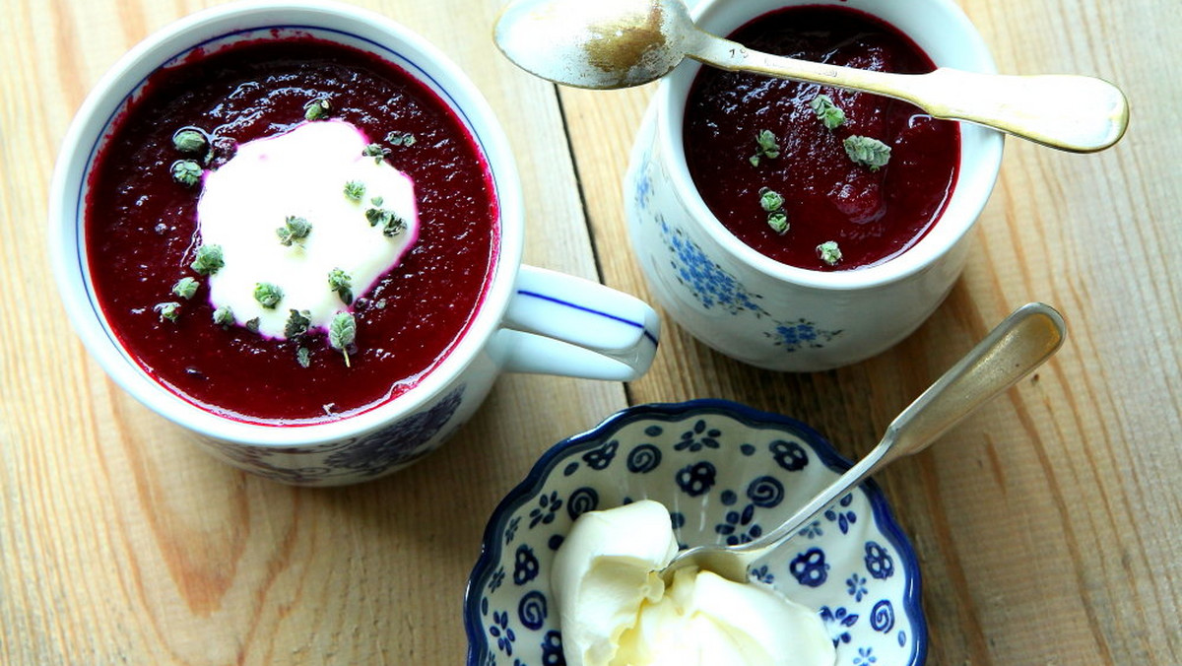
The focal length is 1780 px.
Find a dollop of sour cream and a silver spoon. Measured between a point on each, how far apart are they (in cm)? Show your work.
Dollop of sour cream: pixel (313, 199), depth ≈ 35.6 cm
Silver spoon: pixel (909, 428), depth ≈ 39.8 cm
Gap across the image ≈ 13.6 cm
Depth gap = 39.8 − 35.6 = 4.2 cm
Straight-line distance = √(gap across the image² + depth gap²) = √(13.6² + 4.2²) = 14.2 cm
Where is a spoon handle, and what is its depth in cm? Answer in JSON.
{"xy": [962, 96], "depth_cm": 35.9}
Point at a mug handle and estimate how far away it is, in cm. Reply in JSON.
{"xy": [575, 329], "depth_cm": 36.4}
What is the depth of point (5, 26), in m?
0.422
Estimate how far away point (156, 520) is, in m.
0.415
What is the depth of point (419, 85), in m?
0.367
